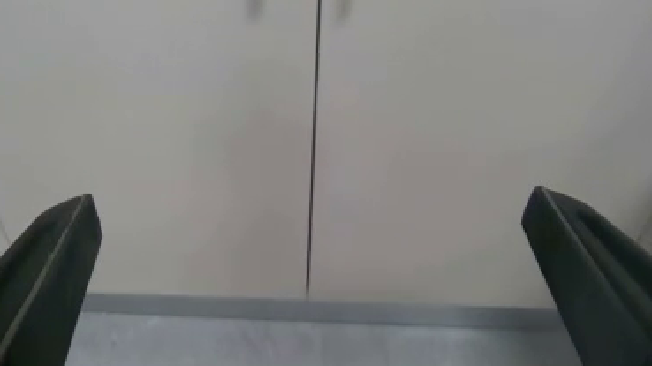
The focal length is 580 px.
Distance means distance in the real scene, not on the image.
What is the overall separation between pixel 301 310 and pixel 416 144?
392 millimetres

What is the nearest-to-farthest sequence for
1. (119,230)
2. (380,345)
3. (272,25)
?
(272,25) → (119,230) → (380,345)

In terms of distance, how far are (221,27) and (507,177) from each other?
14.55 inches

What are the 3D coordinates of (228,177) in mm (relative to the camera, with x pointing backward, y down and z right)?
(-696, -6, -118)

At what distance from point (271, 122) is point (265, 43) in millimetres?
94

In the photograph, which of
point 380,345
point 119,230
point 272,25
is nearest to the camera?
point 272,25

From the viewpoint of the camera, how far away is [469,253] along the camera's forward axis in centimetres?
78.4

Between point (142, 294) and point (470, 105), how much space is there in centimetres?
52.7

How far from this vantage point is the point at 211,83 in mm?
615

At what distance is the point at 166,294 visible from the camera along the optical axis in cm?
82.9

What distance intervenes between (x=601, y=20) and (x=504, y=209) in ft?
0.79

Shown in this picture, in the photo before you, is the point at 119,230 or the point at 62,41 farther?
the point at 119,230

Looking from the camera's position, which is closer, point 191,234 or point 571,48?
point 571,48

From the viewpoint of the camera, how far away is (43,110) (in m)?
0.63

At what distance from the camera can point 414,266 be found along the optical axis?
0.80m

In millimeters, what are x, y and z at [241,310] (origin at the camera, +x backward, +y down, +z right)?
(-932, 210, -141)

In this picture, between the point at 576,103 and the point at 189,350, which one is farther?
the point at 189,350

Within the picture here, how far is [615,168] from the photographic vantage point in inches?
27.24

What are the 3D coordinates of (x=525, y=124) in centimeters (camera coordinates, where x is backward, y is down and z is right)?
(-65.3, -6.1, 21.4)

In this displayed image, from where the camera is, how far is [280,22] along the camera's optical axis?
574 mm

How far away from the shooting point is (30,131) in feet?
2.11

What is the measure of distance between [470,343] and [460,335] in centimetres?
2.2

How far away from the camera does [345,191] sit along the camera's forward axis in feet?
2.34
